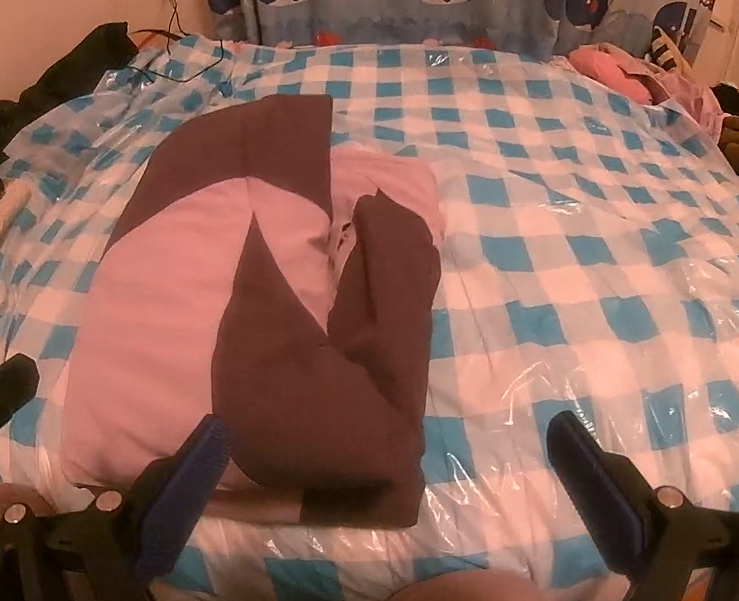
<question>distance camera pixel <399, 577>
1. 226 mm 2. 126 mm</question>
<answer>1</answer>
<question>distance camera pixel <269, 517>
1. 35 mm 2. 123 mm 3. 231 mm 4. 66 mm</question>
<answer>3</answer>
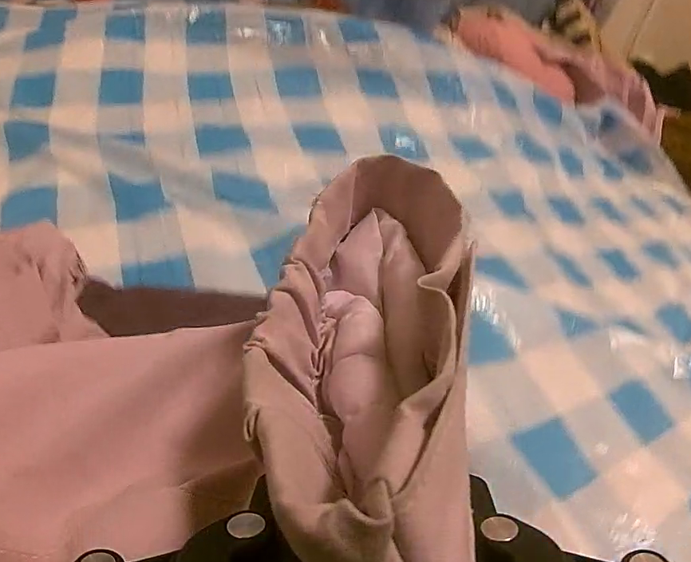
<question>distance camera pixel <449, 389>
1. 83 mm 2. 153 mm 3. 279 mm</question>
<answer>1</answer>
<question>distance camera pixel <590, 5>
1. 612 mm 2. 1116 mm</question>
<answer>2</answer>
